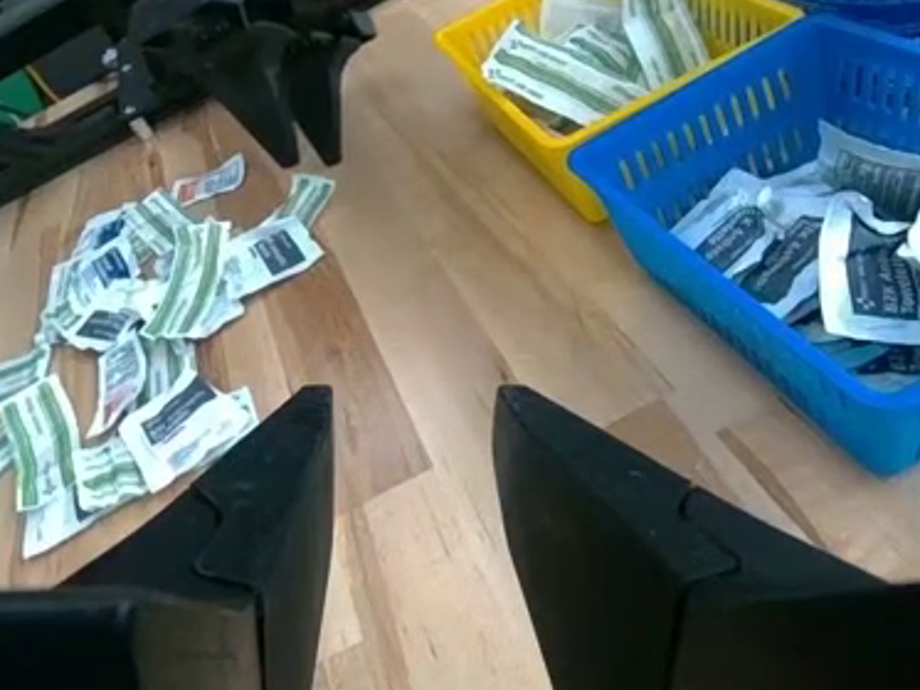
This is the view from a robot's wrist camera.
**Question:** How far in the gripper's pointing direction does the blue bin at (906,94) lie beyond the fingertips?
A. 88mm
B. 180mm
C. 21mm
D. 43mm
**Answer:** B. 180mm

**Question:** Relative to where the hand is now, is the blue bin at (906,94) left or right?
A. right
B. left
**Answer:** A. right

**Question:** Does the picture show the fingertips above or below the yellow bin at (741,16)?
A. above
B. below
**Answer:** B. below

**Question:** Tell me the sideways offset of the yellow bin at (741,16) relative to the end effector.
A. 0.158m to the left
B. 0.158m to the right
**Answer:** B. 0.158m to the right

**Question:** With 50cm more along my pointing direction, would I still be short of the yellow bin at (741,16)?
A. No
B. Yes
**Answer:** A. No

